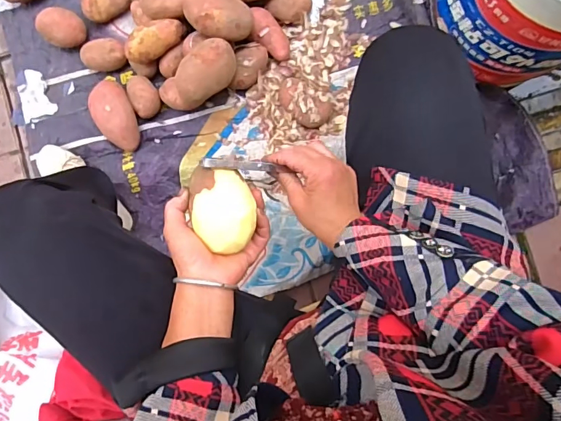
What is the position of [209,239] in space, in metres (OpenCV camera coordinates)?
(-0.075, 0.031, 0.436)

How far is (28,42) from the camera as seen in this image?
2.732 feet

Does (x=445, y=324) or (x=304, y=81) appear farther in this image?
(x=304, y=81)

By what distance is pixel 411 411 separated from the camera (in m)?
0.222

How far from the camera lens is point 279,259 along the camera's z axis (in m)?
0.769

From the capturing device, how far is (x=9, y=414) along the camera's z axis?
2.613 feet

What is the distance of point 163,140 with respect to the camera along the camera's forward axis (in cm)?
83.0

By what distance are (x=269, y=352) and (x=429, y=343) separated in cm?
16.3

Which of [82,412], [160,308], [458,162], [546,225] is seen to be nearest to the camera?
[160,308]

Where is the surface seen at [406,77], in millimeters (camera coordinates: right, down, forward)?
(148, -156, 498)

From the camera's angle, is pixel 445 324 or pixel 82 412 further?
pixel 82 412

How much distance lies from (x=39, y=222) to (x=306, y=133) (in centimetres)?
53.1

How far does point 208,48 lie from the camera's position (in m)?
0.721

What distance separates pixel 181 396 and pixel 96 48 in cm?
68.3

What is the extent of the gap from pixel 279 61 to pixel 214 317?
1.828 ft

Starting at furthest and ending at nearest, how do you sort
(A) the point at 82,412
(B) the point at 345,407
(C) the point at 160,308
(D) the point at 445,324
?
(A) the point at 82,412
(C) the point at 160,308
(D) the point at 445,324
(B) the point at 345,407

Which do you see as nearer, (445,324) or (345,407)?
(345,407)

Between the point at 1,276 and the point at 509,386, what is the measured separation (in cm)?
44.2

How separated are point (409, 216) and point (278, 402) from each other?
236 millimetres

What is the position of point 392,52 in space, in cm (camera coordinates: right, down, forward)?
(13.1, -18.6, 49.7)

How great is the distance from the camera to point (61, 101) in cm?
83.7

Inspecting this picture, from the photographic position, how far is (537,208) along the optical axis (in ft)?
2.560

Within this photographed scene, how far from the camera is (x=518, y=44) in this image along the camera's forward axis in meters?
0.622
